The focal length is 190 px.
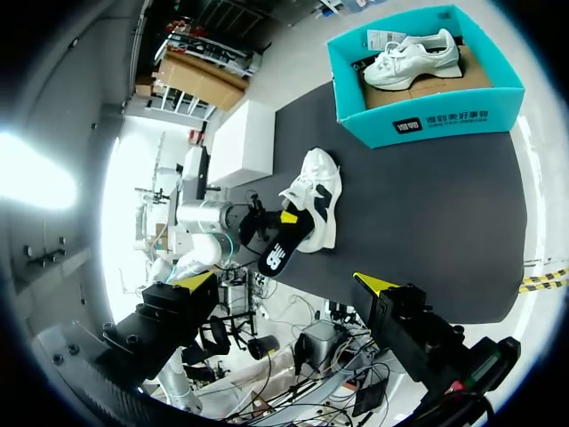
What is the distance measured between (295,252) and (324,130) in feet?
1.324

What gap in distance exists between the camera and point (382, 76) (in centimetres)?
33.1

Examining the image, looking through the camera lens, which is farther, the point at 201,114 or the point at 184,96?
the point at 201,114

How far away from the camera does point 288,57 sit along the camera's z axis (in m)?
2.023

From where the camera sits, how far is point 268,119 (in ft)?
2.389

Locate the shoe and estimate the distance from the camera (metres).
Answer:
[321,191], 0.473 metres

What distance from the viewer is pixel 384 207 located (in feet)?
1.300

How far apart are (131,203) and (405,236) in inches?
190.11

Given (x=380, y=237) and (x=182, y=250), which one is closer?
(x=380, y=237)

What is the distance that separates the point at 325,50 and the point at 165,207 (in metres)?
4.220

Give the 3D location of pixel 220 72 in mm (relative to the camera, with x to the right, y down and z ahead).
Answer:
(-1165, -2430, 2526)

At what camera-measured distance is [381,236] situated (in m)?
0.396

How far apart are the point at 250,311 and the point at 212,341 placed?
3.550 ft

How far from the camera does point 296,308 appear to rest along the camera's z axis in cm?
159.0

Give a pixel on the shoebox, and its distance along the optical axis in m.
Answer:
[428, 124], 0.259 m

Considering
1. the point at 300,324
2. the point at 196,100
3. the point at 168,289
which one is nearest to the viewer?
the point at 168,289

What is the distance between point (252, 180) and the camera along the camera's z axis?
0.824 meters

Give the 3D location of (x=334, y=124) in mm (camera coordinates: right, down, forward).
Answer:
(149, -262, 520)

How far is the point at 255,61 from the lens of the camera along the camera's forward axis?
258.3cm
